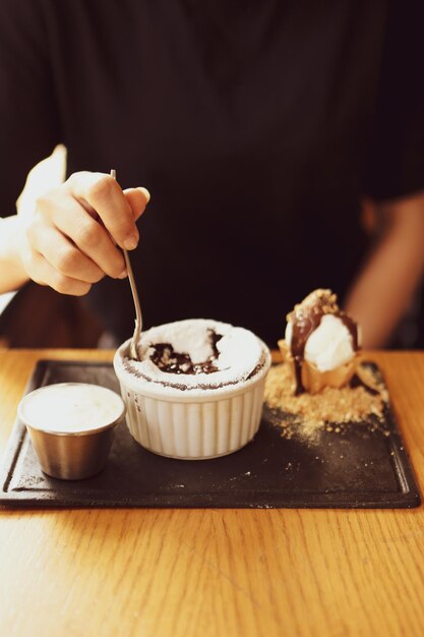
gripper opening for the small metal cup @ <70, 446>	5.6cm.
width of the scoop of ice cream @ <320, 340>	5.0cm.
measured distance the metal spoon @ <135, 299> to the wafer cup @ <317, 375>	13.6cm.
